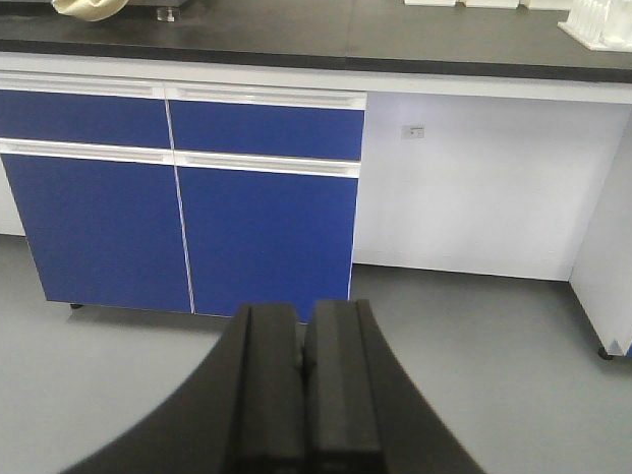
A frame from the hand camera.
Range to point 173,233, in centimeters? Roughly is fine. 114 centimeters
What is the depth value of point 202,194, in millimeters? 1078 millimeters
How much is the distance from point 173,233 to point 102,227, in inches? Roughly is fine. 7 inches
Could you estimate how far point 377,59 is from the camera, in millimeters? 878 millimeters
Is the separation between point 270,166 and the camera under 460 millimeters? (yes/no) No
